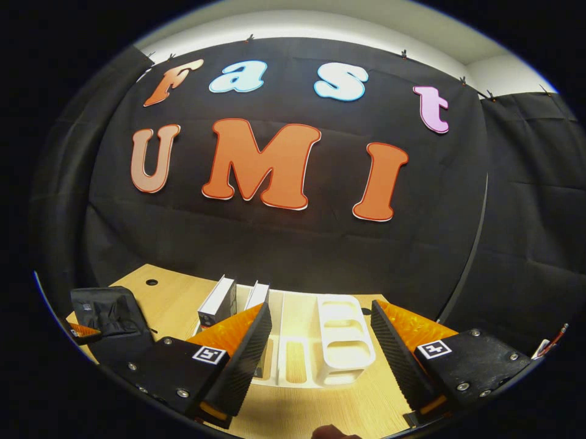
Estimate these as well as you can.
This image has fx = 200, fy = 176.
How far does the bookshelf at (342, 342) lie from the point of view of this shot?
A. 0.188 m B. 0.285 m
B.
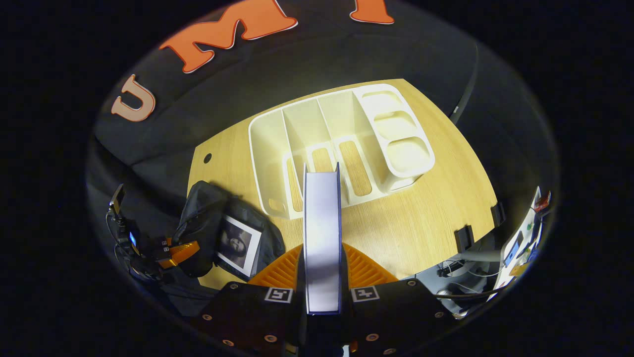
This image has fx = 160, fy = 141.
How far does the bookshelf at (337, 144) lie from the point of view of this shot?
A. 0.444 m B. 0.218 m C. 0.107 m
A.
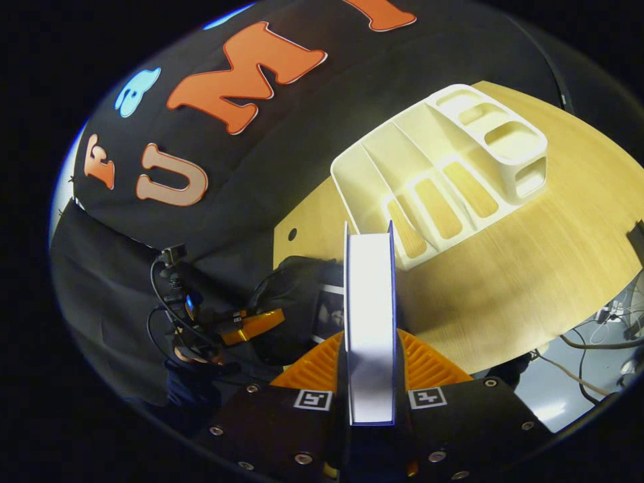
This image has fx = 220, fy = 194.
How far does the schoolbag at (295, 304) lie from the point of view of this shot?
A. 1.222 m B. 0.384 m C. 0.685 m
B.
